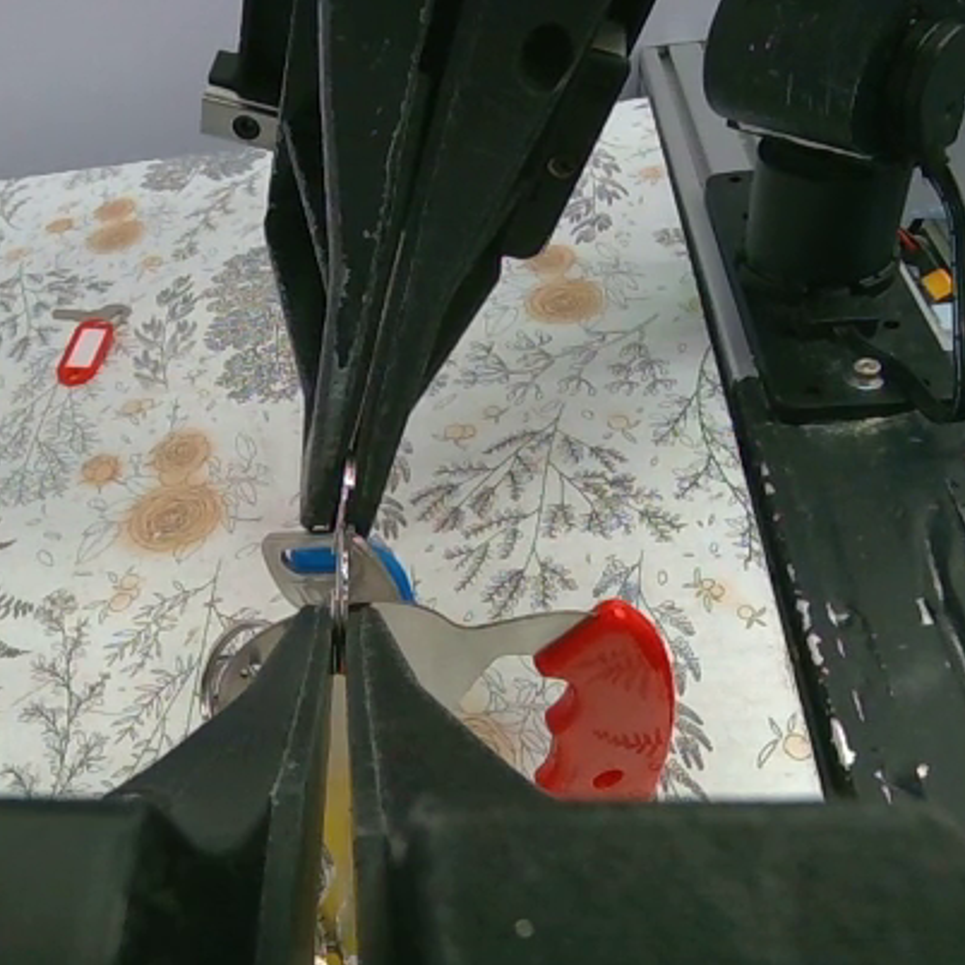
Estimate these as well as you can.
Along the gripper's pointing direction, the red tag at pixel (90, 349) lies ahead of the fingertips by 30.8 centimeters.
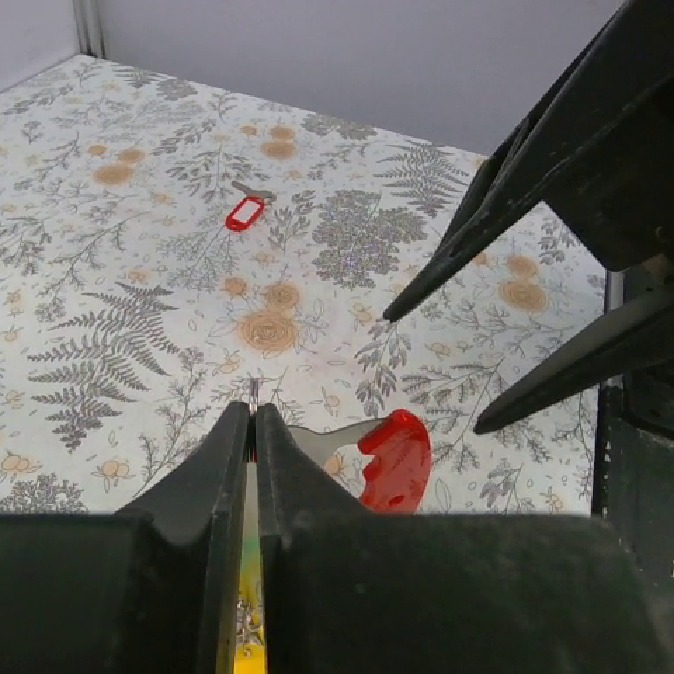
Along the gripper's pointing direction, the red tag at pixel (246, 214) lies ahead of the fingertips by 33.7 centimeters.
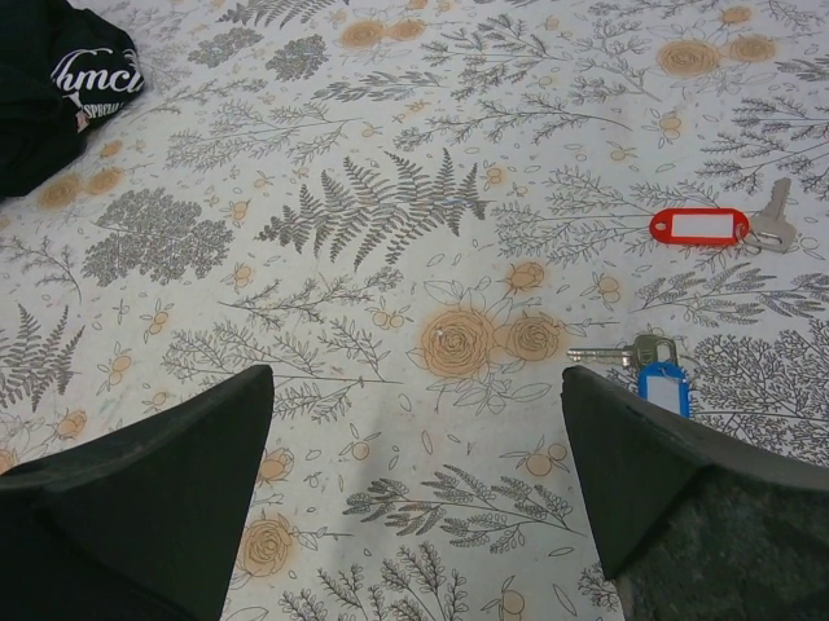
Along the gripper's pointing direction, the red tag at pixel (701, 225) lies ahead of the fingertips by 13.7 centimeters.
